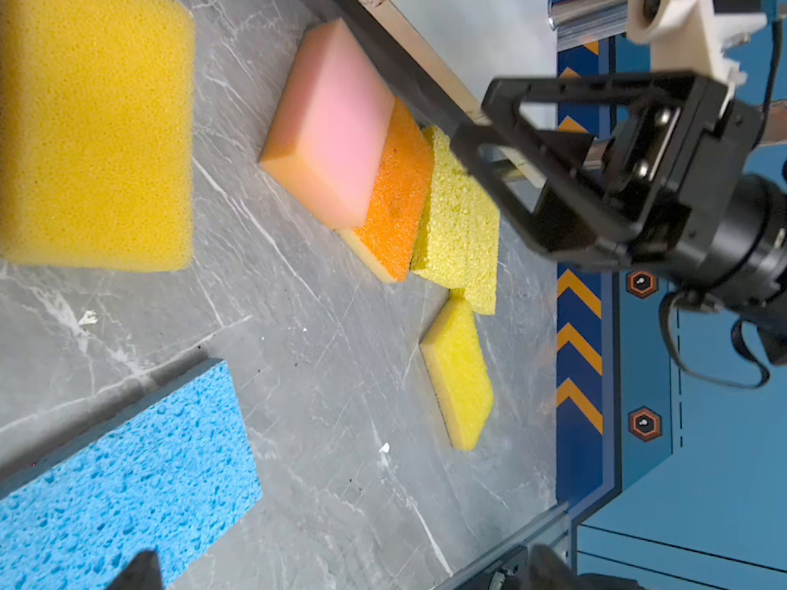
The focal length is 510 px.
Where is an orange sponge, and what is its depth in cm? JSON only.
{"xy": [381, 240], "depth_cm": 35.8}
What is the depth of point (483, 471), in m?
0.537
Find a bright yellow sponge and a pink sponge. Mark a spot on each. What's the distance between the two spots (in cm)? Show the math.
Bright yellow sponge: at (457, 246), depth ≈ 46.3 cm
Pink sponge: at (331, 120), depth ≈ 30.1 cm
Gap in the image plane ≈ 12.5 cm
Depth gap = 46.3 − 30.1 = 16.2 cm
Distance = √(gap in the image plane² + depth gap²) = √(12.5² + 16.2²) = 20.5 cm
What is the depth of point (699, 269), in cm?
23.3
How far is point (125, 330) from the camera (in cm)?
23.1
